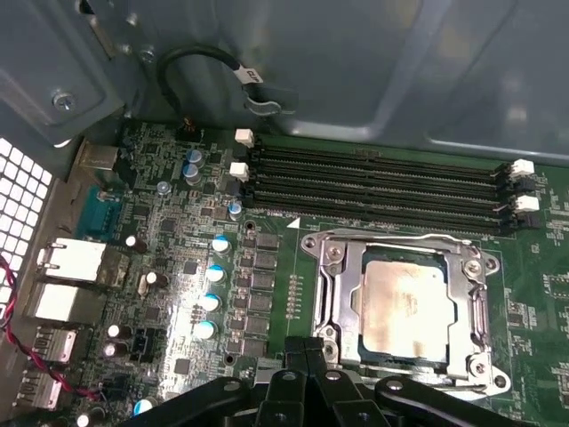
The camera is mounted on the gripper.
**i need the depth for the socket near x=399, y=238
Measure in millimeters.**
181 mm

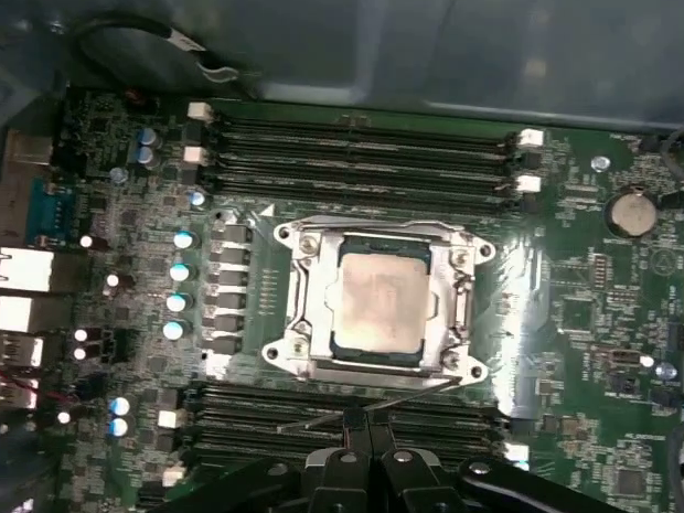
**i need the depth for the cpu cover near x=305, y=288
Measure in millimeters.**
199 mm

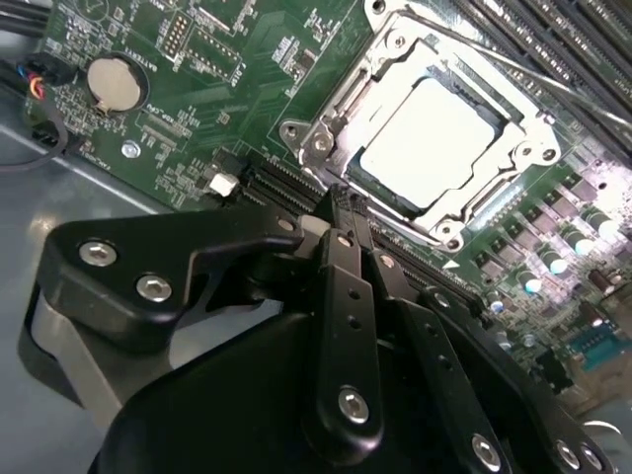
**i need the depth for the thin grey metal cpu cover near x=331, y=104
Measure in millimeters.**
151 mm

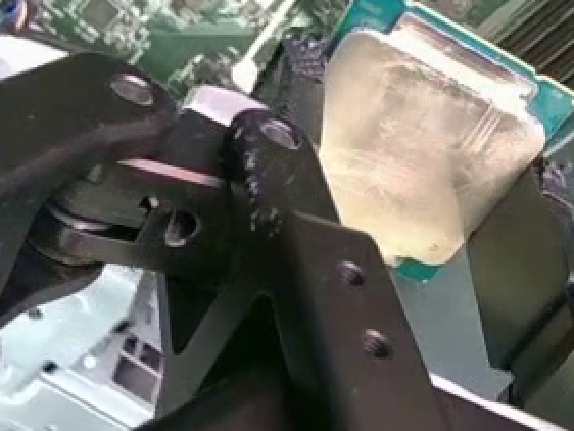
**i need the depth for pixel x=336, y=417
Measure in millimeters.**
69 mm

